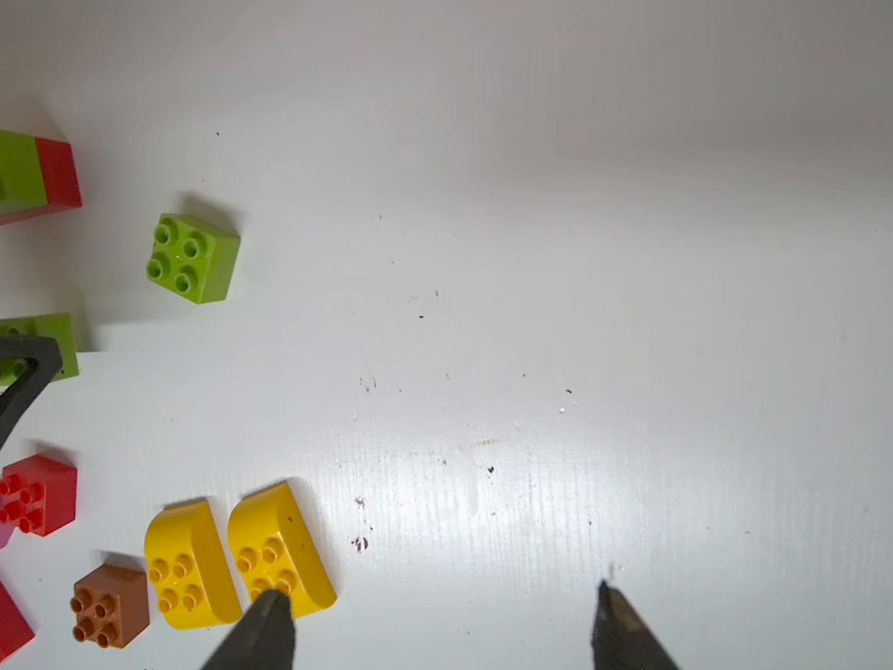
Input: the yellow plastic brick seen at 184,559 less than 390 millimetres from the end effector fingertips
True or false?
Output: true
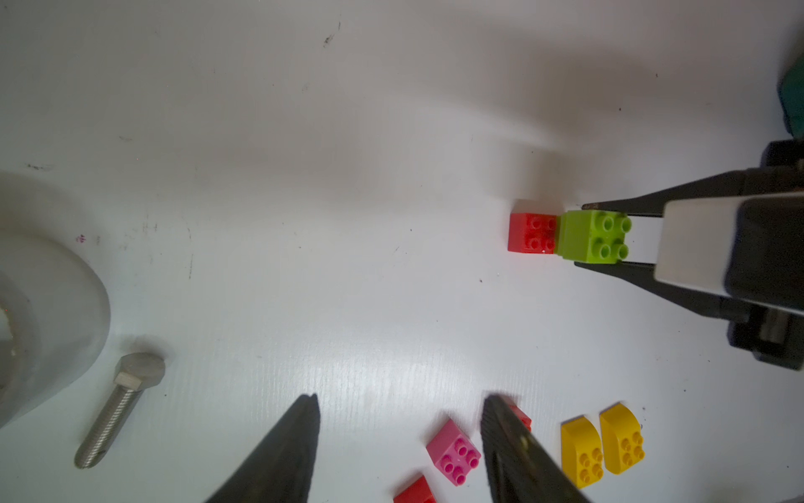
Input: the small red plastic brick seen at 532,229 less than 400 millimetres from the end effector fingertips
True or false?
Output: true
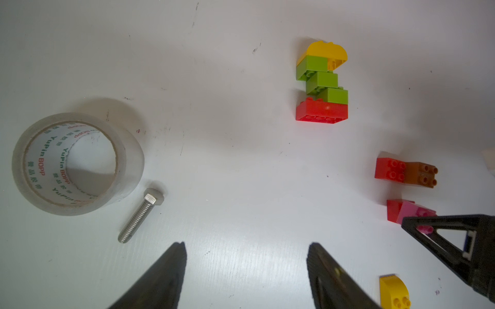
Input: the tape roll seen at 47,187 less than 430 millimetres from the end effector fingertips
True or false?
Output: true
